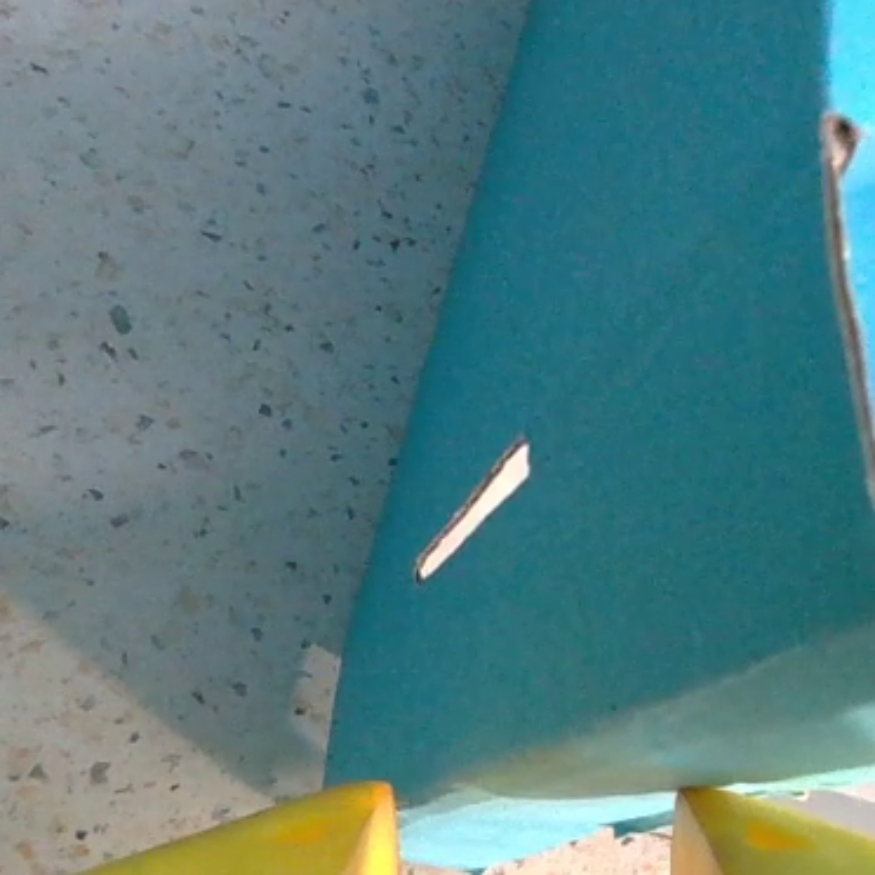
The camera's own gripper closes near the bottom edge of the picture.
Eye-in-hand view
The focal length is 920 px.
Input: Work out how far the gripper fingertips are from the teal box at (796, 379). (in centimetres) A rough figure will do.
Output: Roughly 6 centimetres.
